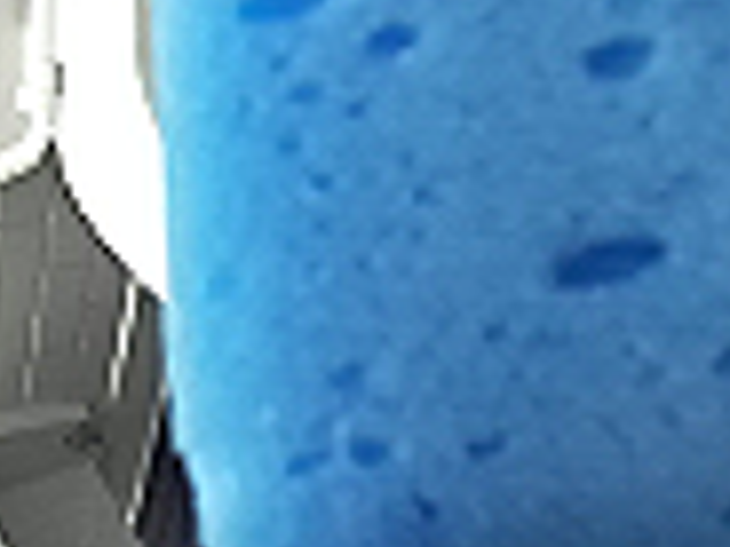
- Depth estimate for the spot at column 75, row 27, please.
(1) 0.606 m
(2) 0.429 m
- (2) 0.429 m
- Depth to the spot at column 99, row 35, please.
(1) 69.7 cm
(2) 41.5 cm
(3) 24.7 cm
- (2) 41.5 cm
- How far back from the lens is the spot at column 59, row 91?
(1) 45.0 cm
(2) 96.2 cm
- (1) 45.0 cm
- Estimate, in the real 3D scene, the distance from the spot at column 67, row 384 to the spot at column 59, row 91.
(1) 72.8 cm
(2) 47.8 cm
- (1) 72.8 cm
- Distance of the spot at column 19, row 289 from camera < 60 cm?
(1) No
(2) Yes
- (1) No
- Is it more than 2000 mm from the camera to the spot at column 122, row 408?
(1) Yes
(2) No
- (2) No
